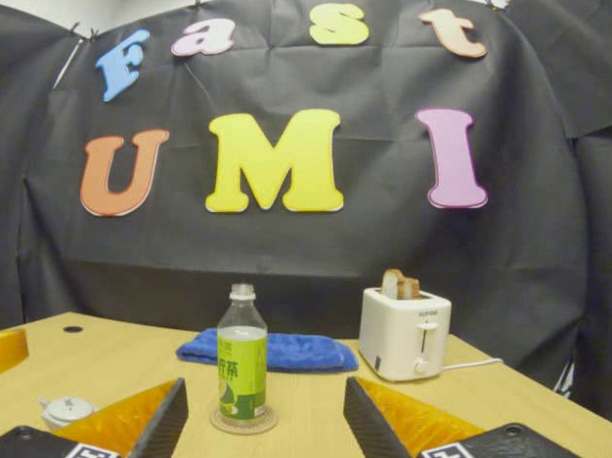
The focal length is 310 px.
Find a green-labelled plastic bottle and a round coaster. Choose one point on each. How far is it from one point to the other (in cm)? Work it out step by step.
Green-labelled plastic bottle: pixel (240, 329), depth ≈ 34.7 cm
Round coaster: pixel (266, 420), depth ≈ 35.8 cm
Offset in the image plane ≈ 15.8 cm
Depth offset = 35.8 − 34.7 = 1.1 cm
Total distance = √(offset in the image plane² + depth offset²) = √(15.8² + 1.1²) = 15.8 cm
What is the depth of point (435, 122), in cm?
66.3
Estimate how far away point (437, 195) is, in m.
0.655
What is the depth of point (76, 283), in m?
0.889
